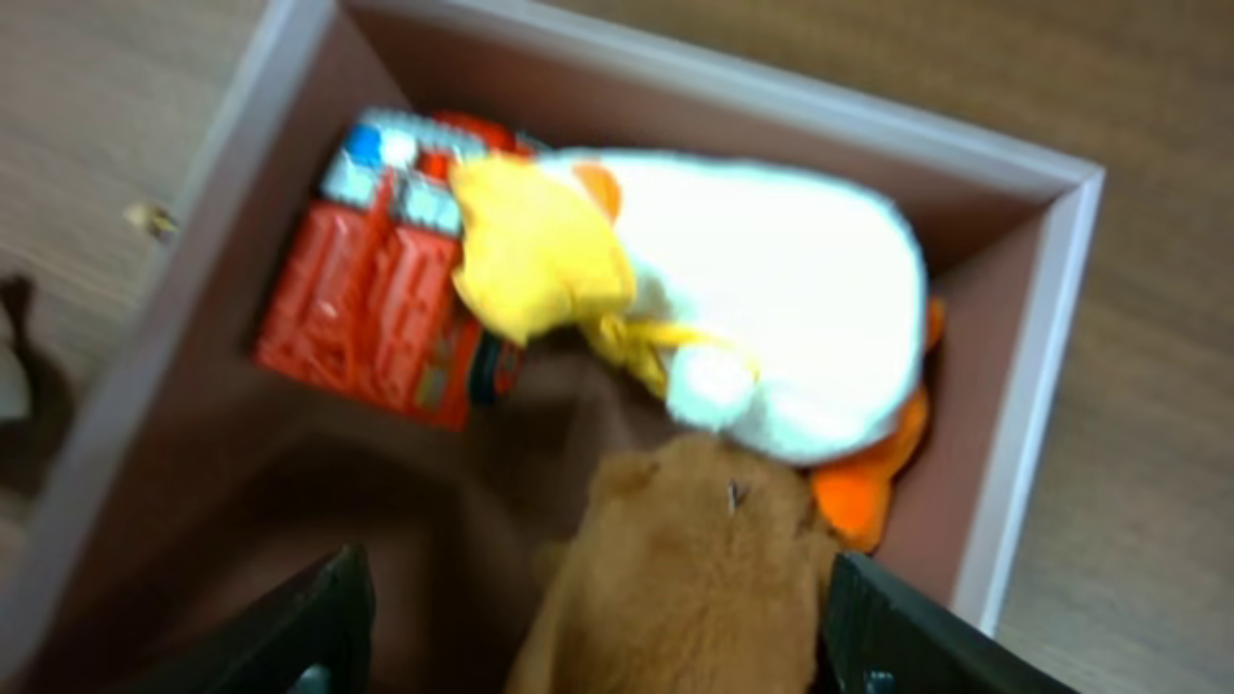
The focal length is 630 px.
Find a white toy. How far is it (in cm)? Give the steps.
Pixel: (729, 270)
Opposite edges: (452, 185), (920, 360)
Apparent span = √((920 - 452)² + (360 - 185)²) = 500 px
True span ≈ 11.6 cm
Depth = focal length × true span / apparent span = 630 × 11.6 / 500 = 14.6 cm
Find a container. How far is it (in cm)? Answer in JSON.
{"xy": [228, 471], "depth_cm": 18.0}
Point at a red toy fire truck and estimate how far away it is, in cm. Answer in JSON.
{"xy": [375, 336], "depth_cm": 15.2}
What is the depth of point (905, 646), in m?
0.07
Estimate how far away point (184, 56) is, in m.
0.25
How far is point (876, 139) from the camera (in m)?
0.14
